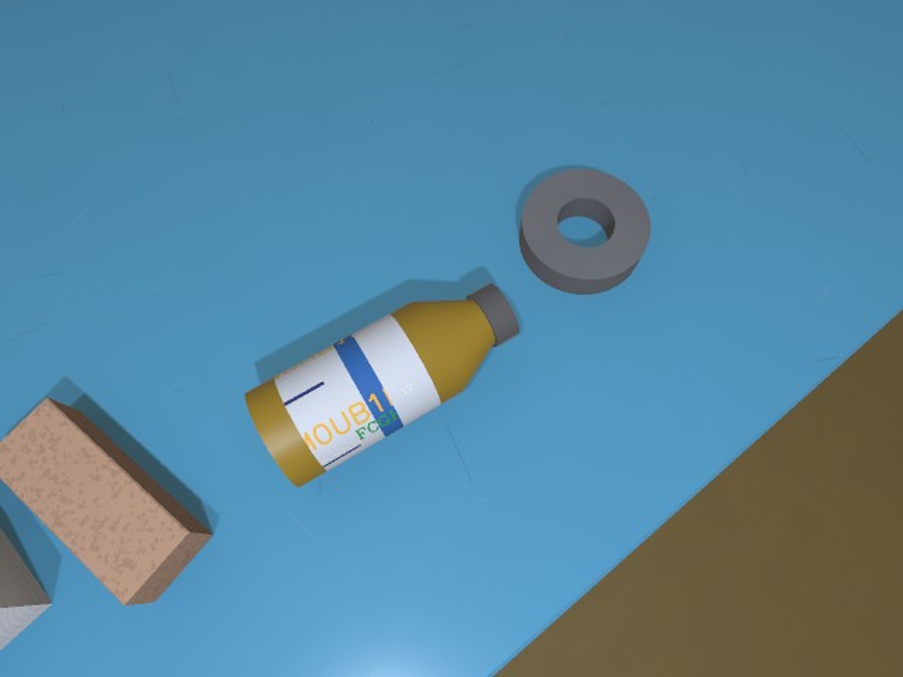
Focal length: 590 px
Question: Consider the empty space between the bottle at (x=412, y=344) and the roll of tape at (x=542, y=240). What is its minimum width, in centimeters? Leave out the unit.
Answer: 3.5

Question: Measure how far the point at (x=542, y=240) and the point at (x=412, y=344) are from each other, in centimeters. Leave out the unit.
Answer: 10.4

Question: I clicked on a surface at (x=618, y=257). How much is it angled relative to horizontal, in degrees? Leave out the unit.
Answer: 0

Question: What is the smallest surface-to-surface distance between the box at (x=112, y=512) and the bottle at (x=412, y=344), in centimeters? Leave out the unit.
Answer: 5.0

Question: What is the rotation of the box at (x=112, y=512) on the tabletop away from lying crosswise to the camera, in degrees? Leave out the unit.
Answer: 38

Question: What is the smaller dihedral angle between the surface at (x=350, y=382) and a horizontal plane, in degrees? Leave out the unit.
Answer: 7

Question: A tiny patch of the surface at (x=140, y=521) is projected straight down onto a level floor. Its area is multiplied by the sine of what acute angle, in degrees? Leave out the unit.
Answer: 90

